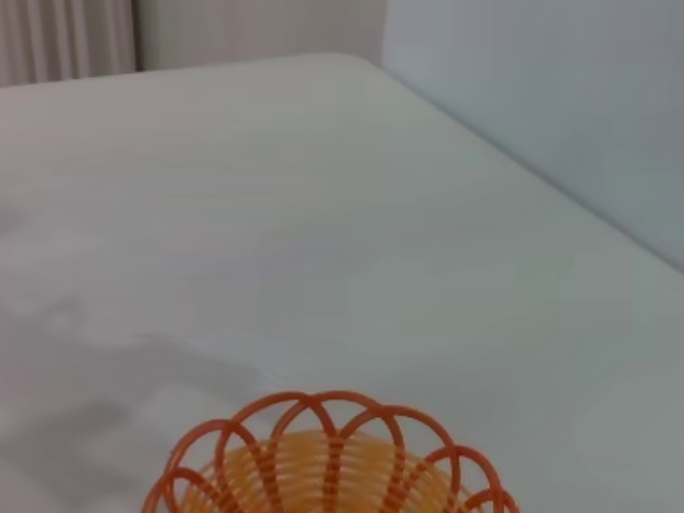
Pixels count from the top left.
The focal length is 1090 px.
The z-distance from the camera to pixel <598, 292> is 0.562 meters.
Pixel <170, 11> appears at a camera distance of 1.710 meters.
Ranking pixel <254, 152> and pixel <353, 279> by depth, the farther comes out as pixel <254, 152>.
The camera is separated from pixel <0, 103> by 0.737 meters.
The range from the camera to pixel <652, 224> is 0.600 meters.
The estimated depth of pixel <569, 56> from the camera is 0.640 meters.
